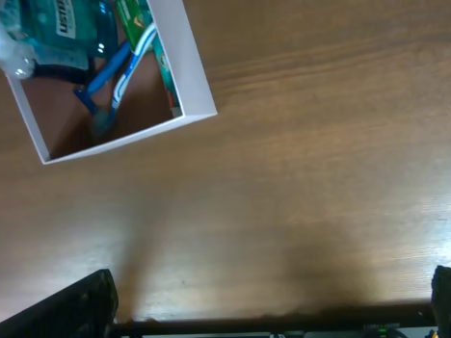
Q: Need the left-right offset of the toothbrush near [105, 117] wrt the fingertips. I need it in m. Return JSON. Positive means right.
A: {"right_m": -0.224}
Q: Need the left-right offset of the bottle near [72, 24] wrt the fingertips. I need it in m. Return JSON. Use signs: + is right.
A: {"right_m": -0.210}
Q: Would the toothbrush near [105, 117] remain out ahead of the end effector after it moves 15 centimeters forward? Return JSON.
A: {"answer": true}
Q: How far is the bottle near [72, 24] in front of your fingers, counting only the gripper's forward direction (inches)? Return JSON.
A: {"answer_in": 11.6}
